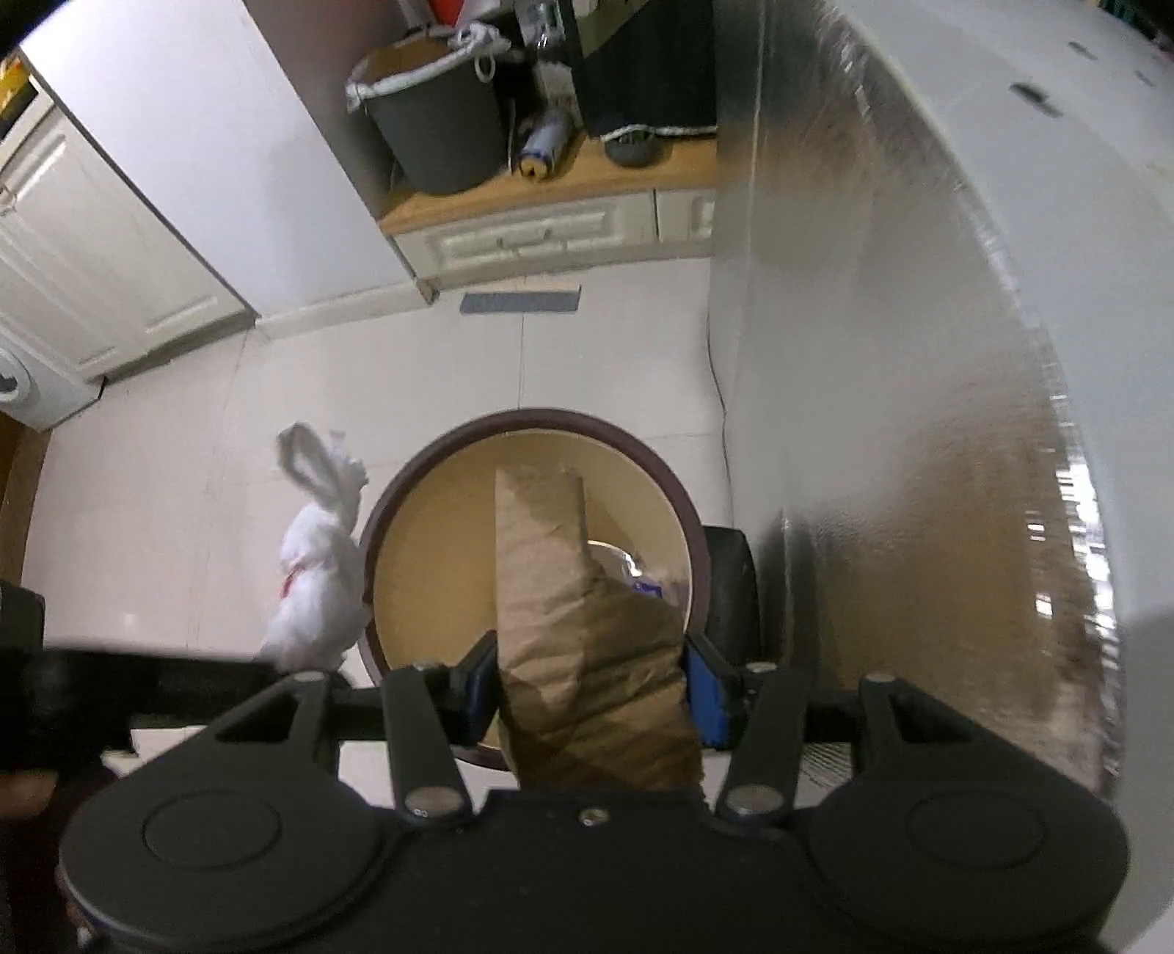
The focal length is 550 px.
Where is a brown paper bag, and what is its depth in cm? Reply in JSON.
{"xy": [588, 654], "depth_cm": 11.2}
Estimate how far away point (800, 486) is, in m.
0.391
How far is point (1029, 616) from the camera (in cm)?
11.0
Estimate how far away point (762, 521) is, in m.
0.559
